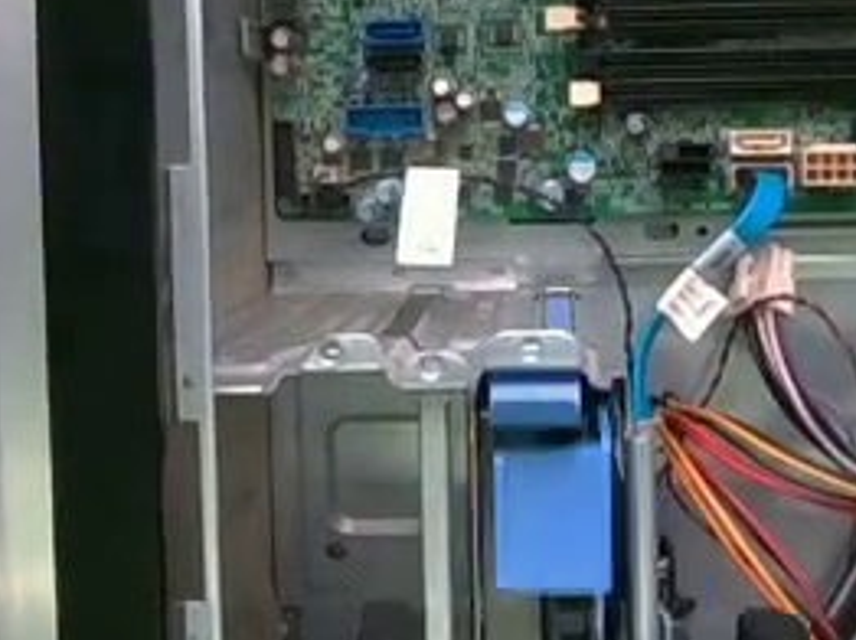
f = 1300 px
Give me a length estimate for the blue bracket seen at <550, 435>. Use a full sentence.
The maximum extent of the blue bracket seen at <550, 435> is roughly 0.041 metres.
what is distance of the blue bracket seen at <550, 435> to the camera
Use a full sentence.
Looking through the camera, the blue bracket seen at <550, 435> is about 0.231 metres away.
Measure the width of the blue bracket seen at <550, 435> from the image. Use a full sentence.
The blue bracket seen at <550, 435> is roughly 0.022 metres across.
